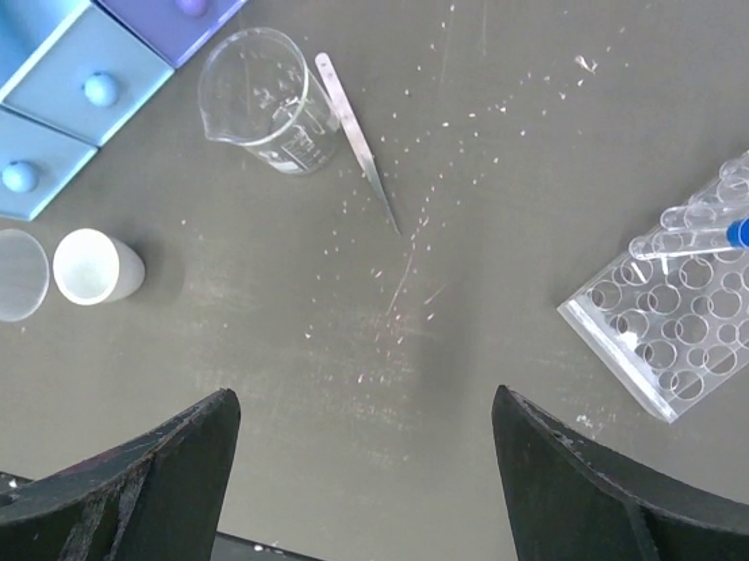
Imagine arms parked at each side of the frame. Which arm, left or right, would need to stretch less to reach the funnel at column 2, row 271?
left
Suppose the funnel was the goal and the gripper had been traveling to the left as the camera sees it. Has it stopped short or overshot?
stopped short
